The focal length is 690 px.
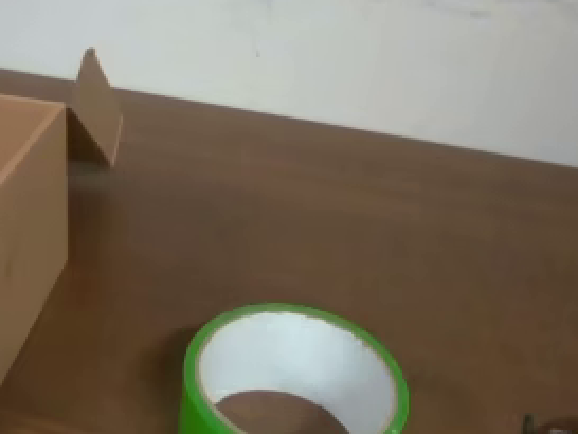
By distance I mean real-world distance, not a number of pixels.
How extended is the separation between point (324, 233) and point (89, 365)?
0.19 metres

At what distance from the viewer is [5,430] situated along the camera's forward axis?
0.942 feet

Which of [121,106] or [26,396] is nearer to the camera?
[26,396]

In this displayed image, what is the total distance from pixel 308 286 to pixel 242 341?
10.1 centimetres

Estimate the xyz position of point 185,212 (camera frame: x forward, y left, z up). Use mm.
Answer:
(462, 71, 3)

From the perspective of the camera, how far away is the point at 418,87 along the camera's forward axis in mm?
608

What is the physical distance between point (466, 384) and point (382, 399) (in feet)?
0.31

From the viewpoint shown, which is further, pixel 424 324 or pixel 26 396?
pixel 424 324

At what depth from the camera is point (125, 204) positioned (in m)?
0.46

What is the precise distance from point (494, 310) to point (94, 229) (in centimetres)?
24.8

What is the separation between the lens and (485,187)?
1.847 ft

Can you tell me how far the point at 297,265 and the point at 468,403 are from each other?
0.13 metres

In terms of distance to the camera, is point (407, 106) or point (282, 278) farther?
point (407, 106)

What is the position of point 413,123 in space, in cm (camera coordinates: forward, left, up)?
(62.4, -10.7, 8.2)

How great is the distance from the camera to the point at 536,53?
58.3 cm

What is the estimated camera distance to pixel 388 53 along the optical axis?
0.59 m

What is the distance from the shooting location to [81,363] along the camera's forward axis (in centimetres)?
32.8

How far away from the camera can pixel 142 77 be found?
2.052 feet

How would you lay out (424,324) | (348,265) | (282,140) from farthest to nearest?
1. (282,140)
2. (348,265)
3. (424,324)

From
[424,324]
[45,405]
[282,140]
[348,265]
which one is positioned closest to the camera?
[45,405]

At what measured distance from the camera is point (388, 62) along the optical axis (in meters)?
0.60

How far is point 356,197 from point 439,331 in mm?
146

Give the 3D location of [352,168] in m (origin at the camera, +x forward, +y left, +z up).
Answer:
(0.557, -0.048, 0.039)
